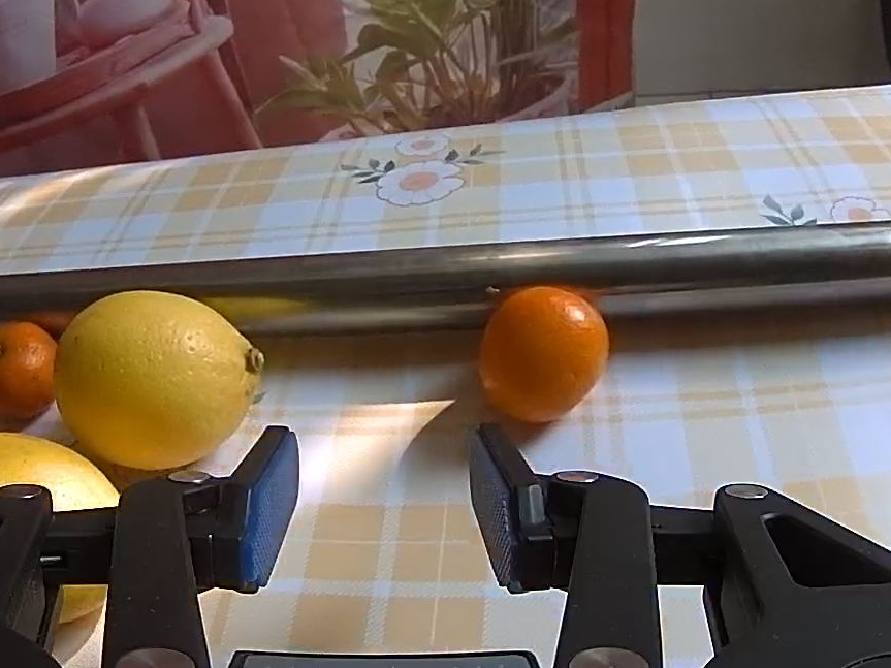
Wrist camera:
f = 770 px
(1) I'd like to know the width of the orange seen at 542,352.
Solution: 3.5 cm
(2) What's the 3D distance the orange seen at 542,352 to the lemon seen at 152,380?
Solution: 10.6 cm
